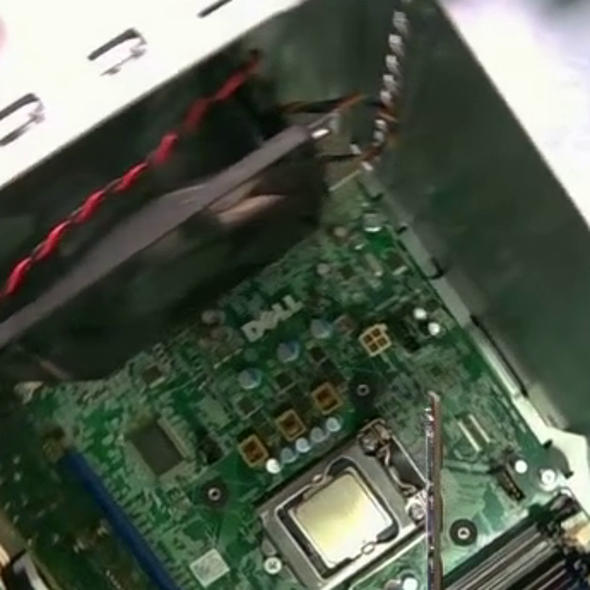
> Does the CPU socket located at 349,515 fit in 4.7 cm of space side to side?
No
